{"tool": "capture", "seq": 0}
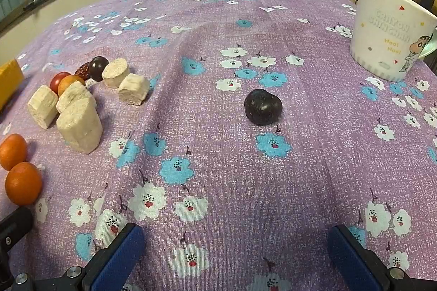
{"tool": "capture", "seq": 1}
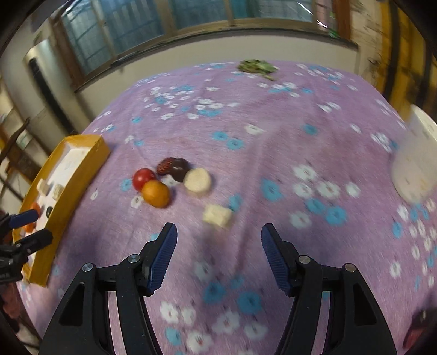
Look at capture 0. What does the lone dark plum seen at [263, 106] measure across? Approximately 1.1 in.
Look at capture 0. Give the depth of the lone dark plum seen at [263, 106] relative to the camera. Approximately 5.5 in.
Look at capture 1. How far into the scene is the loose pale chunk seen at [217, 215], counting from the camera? Approximately 5.6 in.
